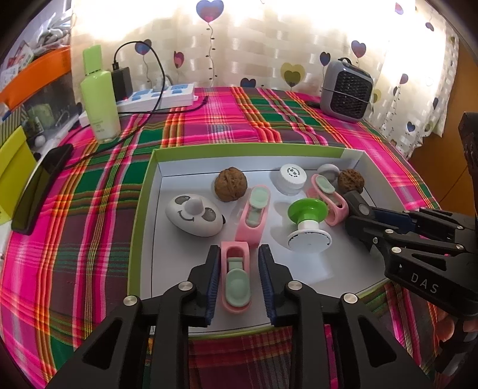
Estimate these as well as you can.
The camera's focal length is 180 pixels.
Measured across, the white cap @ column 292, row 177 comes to 2.5 centimeters.
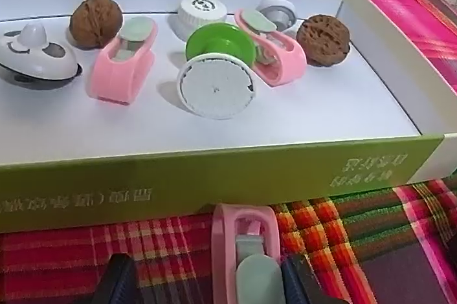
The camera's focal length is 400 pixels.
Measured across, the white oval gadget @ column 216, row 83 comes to 3.2 centimeters.
